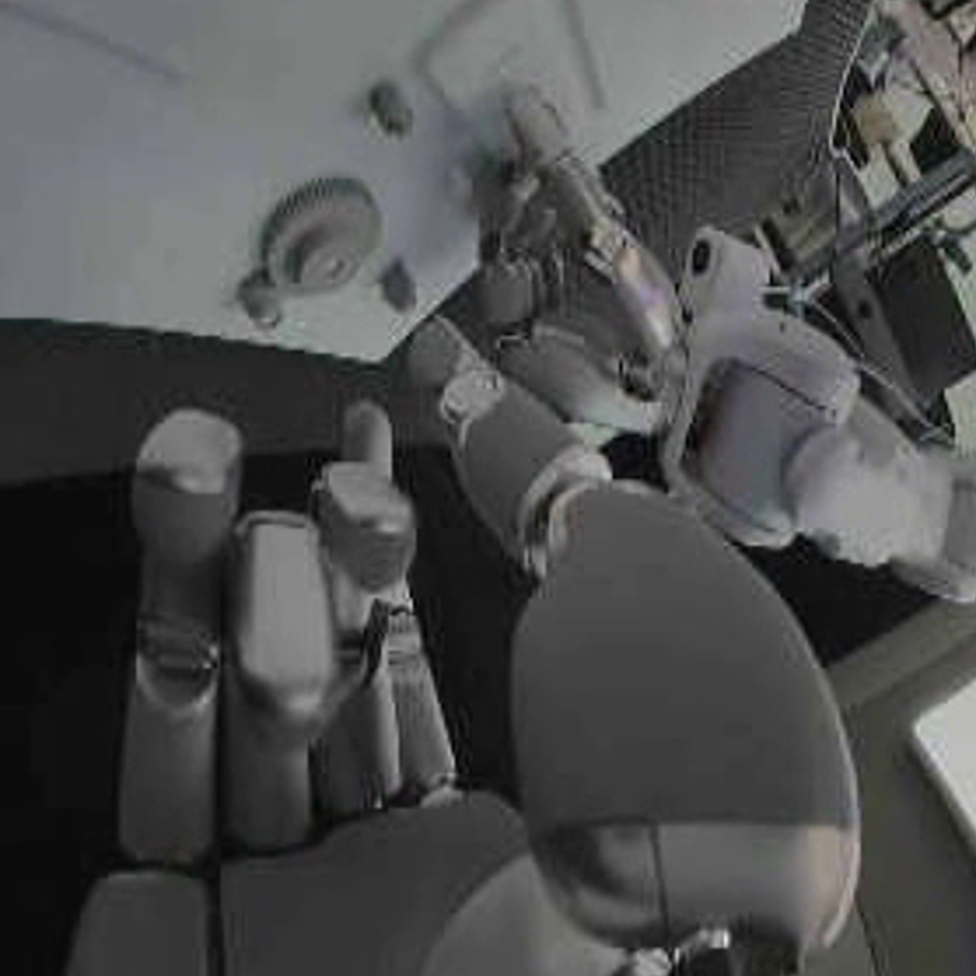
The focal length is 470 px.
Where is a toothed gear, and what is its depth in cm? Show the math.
Location: (323, 232)
Opposite edges: (321, 180), (321, 292)
Span in the image = 292 - 180 = 112 px
Physical span ≈ 4.5 cm
Distance from the camera = focal length · physical span / span in the image = 470 · 4.5 / 112 = 18.9 cm
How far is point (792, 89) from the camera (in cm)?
27.1
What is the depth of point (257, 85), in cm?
13.1
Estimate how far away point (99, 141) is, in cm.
11.0
